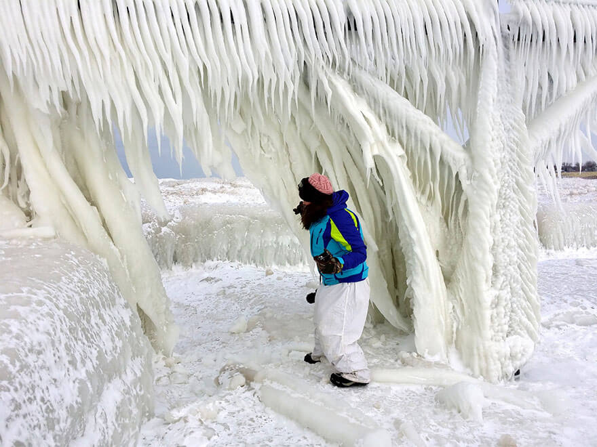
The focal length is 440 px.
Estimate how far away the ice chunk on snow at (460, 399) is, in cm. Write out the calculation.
Endpoints: (436, 398), (484, 398)
Actual size ≈ 22.2 cm
Apparent size = 484 - 436 = 48 px
Distance = focal length × actual size / apparent size = 440 × 22.2 / 48 = 203.5 cm
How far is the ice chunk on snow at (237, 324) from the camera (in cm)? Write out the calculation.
Endpoints: (245, 316), (232, 333)
Actual size ≈ 16.1 cm
Apparent size = √((245 - 232)² + (333 - 316)²) = 21 px
Distance = focal length × actual size / apparent size = 440 × 16.1 / 21 = 337.3 cm
